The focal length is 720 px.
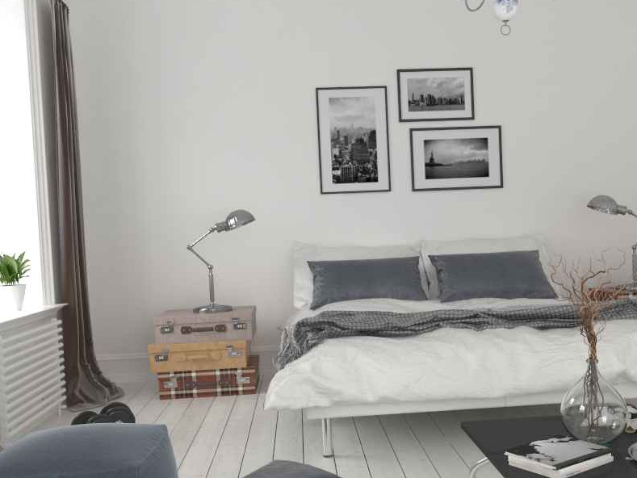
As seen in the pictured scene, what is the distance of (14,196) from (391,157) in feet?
8.74

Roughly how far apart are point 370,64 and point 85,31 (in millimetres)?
2142

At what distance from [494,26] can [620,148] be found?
139 cm

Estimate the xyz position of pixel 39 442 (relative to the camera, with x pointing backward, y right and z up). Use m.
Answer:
(-2.36, -0.91, -0.66)

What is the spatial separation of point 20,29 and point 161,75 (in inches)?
43.3

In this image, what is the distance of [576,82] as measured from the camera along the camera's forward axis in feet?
18.4

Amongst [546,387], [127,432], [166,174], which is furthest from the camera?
[166,174]

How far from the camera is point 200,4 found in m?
5.51

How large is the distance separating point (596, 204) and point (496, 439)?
3130 mm

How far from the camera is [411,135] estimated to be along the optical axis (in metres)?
5.54

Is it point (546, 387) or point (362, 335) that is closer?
point (546, 387)

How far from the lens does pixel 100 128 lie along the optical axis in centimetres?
549

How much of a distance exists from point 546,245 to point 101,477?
14.0 feet

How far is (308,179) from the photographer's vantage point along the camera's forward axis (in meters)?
5.53

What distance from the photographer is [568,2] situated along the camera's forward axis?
18.3ft

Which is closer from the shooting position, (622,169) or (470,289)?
(470,289)

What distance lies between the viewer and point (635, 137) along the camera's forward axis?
18.4 feet

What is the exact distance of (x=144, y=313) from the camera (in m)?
5.50

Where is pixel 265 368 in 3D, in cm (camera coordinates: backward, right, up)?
(-550, -41, -100)

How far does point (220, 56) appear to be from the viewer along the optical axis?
217 inches

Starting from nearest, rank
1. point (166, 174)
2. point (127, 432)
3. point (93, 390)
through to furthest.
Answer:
point (127, 432) → point (93, 390) → point (166, 174)

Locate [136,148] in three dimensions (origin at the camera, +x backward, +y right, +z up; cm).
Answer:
(-550, -136, 68)

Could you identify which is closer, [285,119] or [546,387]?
[546,387]
